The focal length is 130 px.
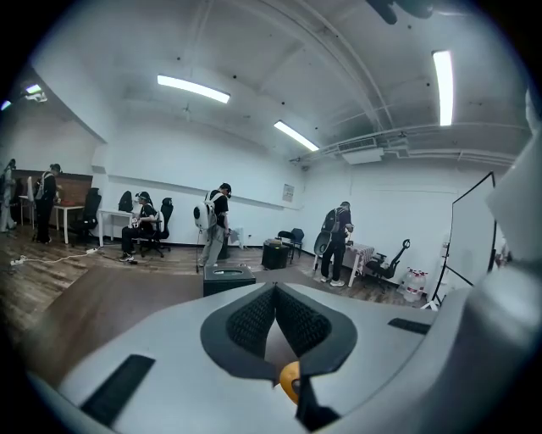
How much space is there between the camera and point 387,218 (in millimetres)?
2562

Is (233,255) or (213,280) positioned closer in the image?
(213,280)

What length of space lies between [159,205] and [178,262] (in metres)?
1.59

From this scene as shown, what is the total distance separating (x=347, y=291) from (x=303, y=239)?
259.6cm

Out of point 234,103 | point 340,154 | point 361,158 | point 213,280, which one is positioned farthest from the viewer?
point 340,154

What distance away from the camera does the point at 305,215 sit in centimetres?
462.6

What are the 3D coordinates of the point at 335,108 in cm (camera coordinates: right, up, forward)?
(132.8, 235.5, 207.6)

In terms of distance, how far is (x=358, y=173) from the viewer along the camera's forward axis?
3.24 meters

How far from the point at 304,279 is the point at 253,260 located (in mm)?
2422

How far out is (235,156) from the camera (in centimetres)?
340.0

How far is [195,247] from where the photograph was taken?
3081mm

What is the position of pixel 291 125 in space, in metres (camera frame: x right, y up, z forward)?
(0.474, 2.431, 2.894)

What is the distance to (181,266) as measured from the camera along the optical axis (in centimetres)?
201.4

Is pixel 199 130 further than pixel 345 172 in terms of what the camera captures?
No

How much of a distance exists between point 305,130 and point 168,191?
3.89 m

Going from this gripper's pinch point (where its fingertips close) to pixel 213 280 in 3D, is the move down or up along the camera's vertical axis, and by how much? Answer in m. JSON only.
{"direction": "down", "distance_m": 0.193}

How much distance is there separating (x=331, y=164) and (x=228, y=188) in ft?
11.64

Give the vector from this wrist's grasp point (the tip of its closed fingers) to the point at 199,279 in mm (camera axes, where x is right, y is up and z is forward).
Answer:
(-406, -276, 486)

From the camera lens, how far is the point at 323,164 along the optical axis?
424.3 centimetres

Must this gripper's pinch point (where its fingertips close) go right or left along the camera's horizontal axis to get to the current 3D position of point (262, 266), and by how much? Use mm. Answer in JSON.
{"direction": "left", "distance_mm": 247}

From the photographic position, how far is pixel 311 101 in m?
2.07

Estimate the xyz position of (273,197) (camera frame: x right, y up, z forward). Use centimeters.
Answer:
(-1.3, 67.7, 422.7)

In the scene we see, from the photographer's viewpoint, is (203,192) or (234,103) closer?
(234,103)

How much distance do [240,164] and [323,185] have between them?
9.233 feet

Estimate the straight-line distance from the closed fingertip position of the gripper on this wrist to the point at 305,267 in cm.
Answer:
327.2

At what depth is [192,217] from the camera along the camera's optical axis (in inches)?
120.20

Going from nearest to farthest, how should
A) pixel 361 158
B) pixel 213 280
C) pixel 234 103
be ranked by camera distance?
pixel 213 280 → pixel 234 103 → pixel 361 158
